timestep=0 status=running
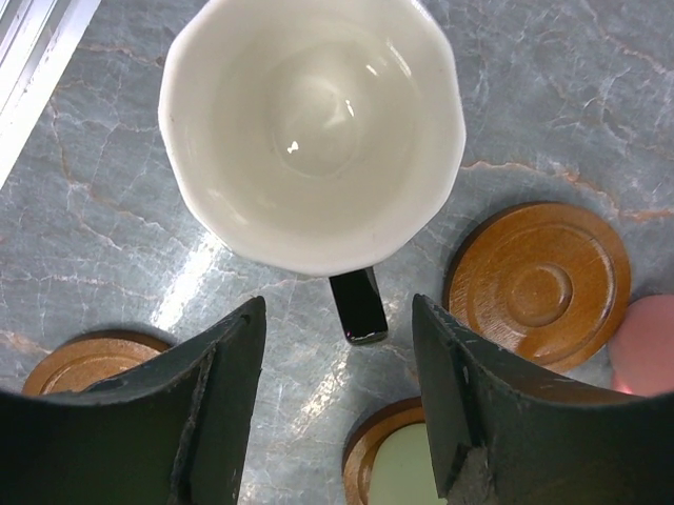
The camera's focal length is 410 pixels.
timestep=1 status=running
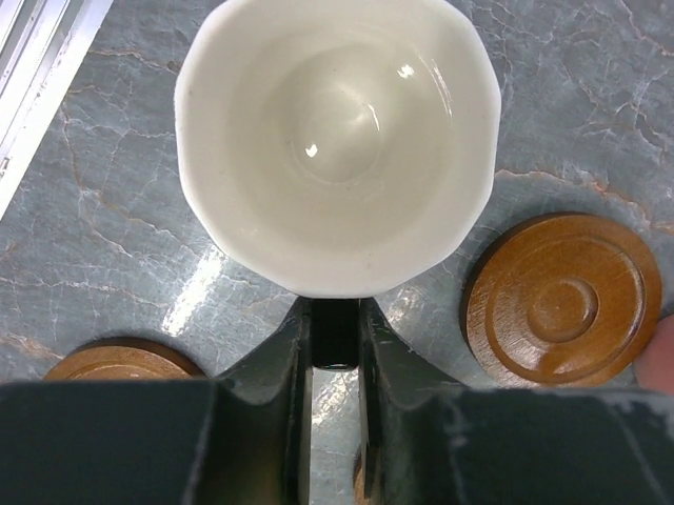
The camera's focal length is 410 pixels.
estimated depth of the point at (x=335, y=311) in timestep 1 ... 12.7 centimeters.
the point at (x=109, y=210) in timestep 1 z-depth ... 22.0 centimeters.
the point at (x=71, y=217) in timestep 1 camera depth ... 22.1 centimeters.
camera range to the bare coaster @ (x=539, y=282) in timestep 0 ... 24.3 centimeters.
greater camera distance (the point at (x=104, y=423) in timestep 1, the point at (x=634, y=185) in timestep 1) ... The point at (x=634, y=185) in timestep 1.
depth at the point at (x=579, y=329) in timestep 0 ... 25.0 centimeters.
